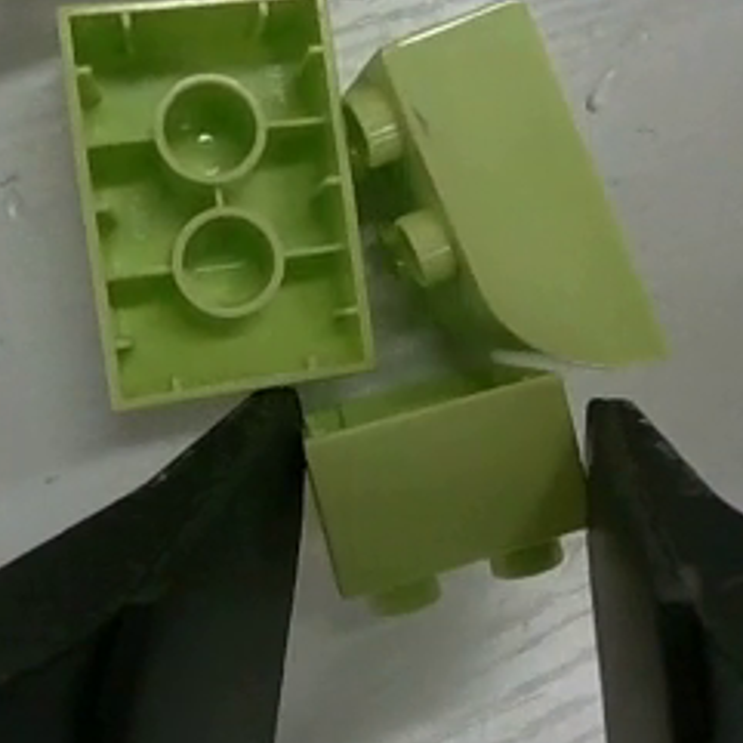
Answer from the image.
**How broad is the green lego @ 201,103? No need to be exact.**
Approximately 3 centimeters.

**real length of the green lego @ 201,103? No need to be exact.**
Somewhere around 5 centimeters.

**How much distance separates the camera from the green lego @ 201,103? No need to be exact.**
It's 14 centimeters away.

